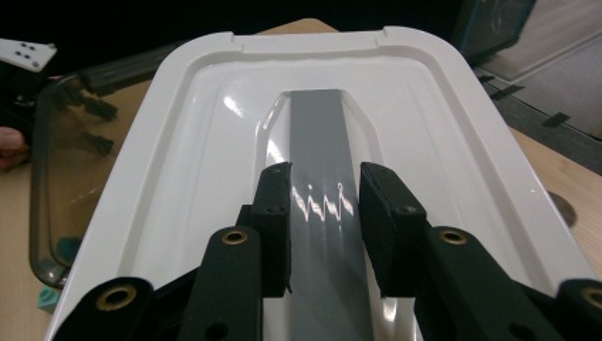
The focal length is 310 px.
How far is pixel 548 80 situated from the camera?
1.535m

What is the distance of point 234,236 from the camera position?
0.073 meters

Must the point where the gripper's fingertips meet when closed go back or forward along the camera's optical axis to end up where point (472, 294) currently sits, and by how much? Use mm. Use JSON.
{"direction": "back", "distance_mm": 58}

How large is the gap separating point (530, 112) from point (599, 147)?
27.8cm

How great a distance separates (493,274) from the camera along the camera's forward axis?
0.195ft

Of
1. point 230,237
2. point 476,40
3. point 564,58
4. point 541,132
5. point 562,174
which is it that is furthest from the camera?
point 564,58

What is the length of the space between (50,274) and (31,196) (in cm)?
6.2

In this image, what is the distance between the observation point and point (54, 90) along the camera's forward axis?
27.2 centimetres

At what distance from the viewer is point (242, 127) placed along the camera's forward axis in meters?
0.202

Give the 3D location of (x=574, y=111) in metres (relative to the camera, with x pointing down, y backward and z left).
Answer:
(-0.261, -1.365, -1.222)

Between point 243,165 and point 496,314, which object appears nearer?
point 496,314

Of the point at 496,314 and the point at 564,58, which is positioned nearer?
the point at 496,314

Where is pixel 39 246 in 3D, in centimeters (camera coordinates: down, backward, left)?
(4.1, -16.3, 13.9)

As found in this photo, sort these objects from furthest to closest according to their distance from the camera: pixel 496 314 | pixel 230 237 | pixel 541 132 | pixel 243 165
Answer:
pixel 541 132 → pixel 243 165 → pixel 230 237 → pixel 496 314

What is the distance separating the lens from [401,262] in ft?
0.255

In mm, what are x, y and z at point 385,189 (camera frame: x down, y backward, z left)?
(5, -87, -24)

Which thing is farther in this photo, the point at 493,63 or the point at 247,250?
the point at 493,63

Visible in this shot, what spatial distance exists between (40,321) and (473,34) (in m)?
1.715

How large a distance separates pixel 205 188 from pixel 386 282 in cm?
12.3

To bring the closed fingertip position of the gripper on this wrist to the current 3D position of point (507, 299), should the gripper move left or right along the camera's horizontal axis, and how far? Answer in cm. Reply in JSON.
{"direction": "right", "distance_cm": 2.7}

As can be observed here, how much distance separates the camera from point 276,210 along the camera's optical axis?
7.7 cm

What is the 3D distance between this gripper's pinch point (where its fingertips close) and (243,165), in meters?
0.083

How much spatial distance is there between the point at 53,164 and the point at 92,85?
0.120m

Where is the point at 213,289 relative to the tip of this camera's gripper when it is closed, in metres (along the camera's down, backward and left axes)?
(0.015, 0.057, 0.024)

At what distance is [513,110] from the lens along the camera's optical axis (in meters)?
1.403

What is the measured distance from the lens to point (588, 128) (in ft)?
4.221
